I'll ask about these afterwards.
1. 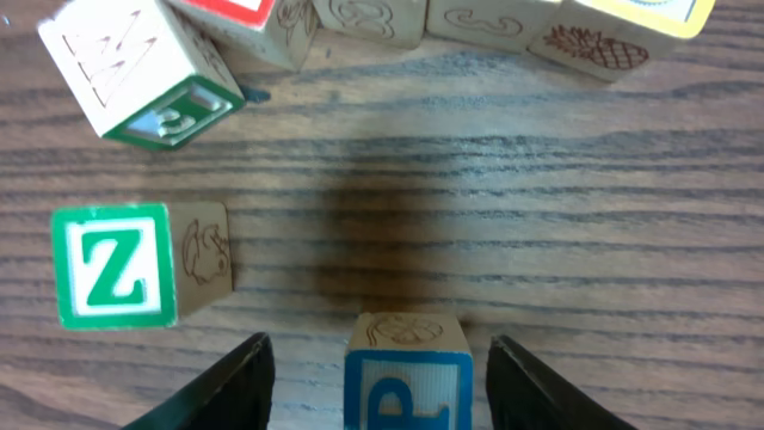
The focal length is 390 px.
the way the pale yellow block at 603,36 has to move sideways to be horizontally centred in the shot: left.
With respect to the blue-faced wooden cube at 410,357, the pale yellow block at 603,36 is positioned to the right in the frame.
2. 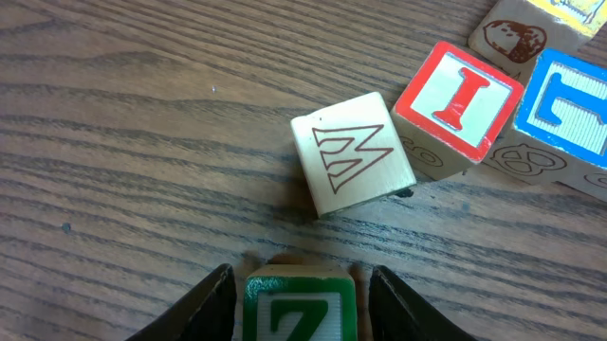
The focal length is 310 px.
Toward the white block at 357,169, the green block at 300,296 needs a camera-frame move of 0.6 inches right, 1.3 inches up and 0.3 inches forward.
